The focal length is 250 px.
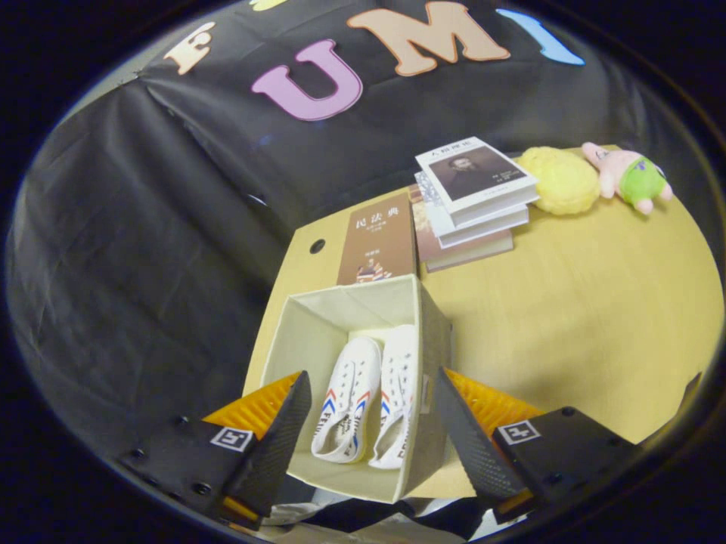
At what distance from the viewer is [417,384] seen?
17.1 centimetres

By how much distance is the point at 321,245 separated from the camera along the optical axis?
74.2 centimetres

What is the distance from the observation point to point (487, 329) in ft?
1.077

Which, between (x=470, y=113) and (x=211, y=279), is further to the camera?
(x=211, y=279)

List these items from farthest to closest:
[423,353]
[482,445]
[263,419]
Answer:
[423,353], [263,419], [482,445]

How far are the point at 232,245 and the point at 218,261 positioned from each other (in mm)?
86

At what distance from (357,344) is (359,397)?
99 mm

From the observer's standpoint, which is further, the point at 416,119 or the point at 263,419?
the point at 416,119

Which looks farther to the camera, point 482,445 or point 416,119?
point 416,119

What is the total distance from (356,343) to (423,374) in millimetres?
200

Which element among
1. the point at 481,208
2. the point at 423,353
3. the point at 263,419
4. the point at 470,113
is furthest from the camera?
the point at 470,113

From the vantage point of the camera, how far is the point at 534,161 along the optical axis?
0.349 m

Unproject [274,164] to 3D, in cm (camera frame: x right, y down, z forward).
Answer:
(-32.6, -45.2, 78.8)

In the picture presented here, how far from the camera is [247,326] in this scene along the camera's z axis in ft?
2.502

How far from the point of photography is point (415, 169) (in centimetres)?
75.7

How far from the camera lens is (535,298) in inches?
12.32

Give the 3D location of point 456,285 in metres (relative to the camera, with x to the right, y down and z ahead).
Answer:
(0.160, 0.027, 0.404)

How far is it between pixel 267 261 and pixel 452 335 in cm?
75.9

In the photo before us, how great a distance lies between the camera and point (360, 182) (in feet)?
2.732

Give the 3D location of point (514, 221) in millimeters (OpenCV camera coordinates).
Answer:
(251, -101, 352)

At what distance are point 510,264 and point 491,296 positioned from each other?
7.6 centimetres

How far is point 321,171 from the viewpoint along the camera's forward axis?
0.810m

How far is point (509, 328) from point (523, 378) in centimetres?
9.1
